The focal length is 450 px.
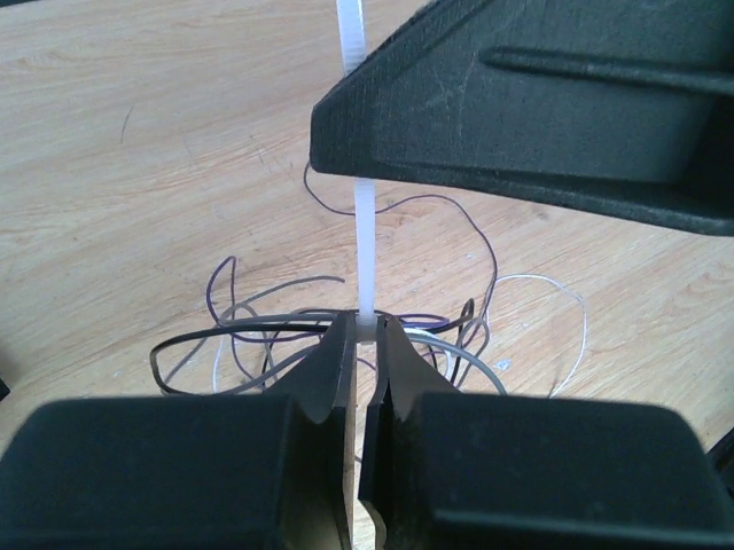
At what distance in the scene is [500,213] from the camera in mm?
463

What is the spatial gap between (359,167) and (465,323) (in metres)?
0.344

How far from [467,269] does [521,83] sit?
361 millimetres

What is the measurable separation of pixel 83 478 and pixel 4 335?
39.7cm

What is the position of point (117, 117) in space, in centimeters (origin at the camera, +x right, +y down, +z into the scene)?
(-23.3, -14.8, 41.4)

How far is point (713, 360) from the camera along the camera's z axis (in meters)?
0.453

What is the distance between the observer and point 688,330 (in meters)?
0.459

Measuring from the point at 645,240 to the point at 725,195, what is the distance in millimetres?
474

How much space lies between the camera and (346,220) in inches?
16.81

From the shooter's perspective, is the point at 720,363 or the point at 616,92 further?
the point at 720,363

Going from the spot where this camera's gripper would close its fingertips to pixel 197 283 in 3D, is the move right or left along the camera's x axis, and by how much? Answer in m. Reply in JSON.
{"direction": "left", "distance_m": 0.136}

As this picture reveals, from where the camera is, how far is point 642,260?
478 mm

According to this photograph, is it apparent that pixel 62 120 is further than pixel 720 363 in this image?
No

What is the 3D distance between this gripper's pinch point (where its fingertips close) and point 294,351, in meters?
0.236

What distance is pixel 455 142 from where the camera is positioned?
8.5cm

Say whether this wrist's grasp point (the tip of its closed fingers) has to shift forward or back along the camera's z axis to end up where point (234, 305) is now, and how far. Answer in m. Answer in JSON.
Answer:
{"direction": "forward", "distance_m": 0.228}

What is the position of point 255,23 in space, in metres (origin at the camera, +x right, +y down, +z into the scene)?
(-0.122, -0.276, 0.484)

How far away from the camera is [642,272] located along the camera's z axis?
47.3cm

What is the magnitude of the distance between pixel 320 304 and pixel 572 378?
244mm

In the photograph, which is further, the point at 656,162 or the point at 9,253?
the point at 9,253

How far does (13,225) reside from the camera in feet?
1.189

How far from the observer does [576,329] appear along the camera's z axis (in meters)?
0.434

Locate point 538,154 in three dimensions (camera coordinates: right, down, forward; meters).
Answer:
(0.033, -0.023, 0.085)

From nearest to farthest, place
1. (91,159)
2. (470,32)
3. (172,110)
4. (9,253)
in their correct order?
(470,32), (9,253), (91,159), (172,110)

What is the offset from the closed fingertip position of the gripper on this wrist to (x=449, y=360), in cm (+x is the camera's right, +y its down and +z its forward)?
(7.8, 5.5, 24.2)

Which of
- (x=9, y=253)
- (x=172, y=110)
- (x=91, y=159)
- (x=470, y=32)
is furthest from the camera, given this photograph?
(x=172, y=110)

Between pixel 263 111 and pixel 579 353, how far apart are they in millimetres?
390
